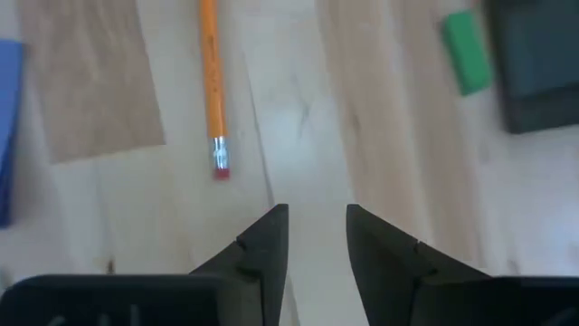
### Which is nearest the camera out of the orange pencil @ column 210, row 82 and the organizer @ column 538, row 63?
The orange pencil.

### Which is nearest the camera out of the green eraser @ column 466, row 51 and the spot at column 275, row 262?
The spot at column 275, row 262.

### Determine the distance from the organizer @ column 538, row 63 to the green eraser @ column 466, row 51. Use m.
Around 0.060 m, point to point.

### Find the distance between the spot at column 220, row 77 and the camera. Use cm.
Approximately 14.2 cm.

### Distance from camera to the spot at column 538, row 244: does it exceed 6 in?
yes

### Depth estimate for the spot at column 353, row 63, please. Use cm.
16.2 cm or so.

